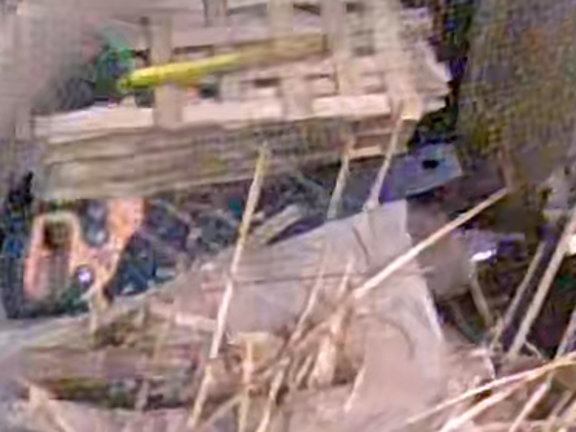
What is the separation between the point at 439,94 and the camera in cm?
105.6

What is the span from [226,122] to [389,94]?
153 mm

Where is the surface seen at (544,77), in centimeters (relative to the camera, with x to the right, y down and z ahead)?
(26.1, -14.2, 115.9)

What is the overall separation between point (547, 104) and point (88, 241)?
1.611 feet

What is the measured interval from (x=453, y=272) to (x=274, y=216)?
7.03 inches

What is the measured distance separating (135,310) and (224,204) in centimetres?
12.7

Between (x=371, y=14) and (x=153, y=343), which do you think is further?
(x=371, y=14)

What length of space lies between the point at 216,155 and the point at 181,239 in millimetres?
85

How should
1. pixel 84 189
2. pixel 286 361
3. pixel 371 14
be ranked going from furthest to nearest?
pixel 371 14 → pixel 84 189 → pixel 286 361

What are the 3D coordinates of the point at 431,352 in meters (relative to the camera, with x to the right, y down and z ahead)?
(0.123, 0.118, 0.975)

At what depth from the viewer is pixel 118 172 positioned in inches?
39.59

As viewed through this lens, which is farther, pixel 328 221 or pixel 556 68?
pixel 556 68

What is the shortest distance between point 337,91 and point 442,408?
30.3cm

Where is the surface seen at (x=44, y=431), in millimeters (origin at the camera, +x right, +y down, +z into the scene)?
(-198, 175, 893)

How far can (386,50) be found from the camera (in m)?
1.08

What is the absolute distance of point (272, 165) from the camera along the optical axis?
1018 millimetres

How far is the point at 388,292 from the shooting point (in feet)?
3.18

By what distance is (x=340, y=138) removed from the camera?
40.21 inches

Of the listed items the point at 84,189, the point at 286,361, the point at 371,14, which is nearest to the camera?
the point at 286,361

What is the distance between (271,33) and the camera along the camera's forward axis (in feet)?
3.60

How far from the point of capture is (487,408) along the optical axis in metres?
0.95

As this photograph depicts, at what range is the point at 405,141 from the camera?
40.77 inches

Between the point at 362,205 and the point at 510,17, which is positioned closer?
the point at 362,205
